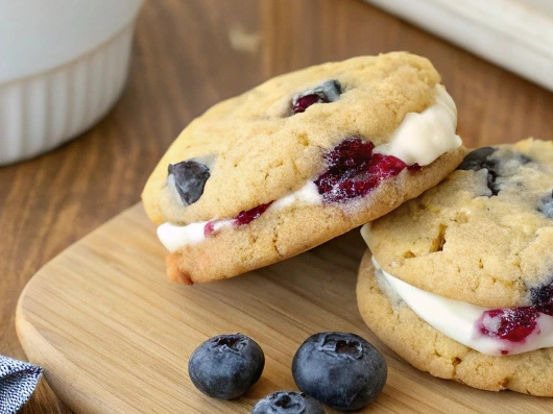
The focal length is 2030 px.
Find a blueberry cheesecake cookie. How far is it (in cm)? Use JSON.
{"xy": [533, 271], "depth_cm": 37.1}
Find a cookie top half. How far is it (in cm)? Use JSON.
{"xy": [529, 228], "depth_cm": 38.0}
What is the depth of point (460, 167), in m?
0.405
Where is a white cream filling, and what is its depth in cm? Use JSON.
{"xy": [547, 331], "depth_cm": 37.4}
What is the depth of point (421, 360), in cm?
38.2
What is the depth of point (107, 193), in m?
0.460
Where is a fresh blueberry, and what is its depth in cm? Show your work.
Pixel: (339, 369)
Endpoints: (294, 357), (384, 383)
Apparent size = sqrt((384 - 294)^2 + (383 - 357)^2) = 94 px
Real size ≈ 1.7 cm
Depth = focal length * real size / apparent size = 2030 * 1.7 / 94 = 36.7 cm
